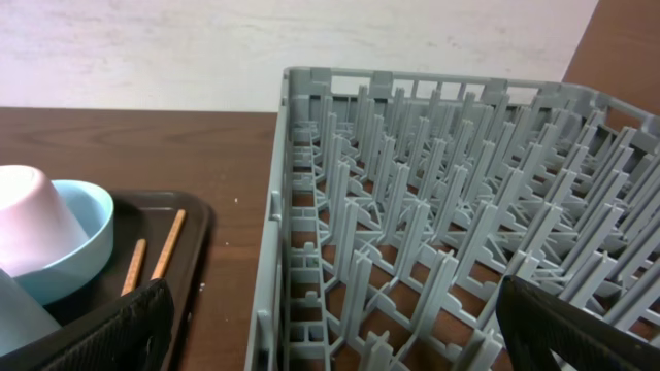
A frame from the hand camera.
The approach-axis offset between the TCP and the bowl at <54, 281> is 119 mm.
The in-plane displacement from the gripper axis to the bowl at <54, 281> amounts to 202 mm to the left and 97 mm down.
